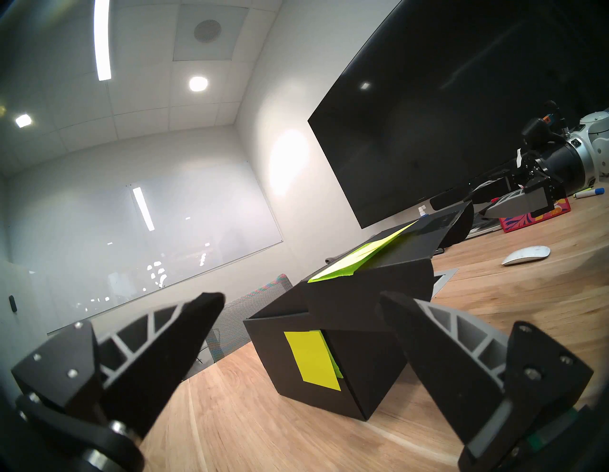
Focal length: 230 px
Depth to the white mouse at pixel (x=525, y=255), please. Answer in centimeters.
Roughly 42cm.
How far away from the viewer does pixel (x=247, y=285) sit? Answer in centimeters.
Its depth is about 262cm.
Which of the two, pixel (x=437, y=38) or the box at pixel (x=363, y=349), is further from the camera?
It would be pixel (x=437, y=38).
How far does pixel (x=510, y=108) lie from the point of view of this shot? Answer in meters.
I'd say 0.78m.
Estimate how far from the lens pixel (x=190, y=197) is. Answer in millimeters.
Somewhere near 2606mm.
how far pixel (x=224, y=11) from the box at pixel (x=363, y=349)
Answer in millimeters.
About 2514mm apart.
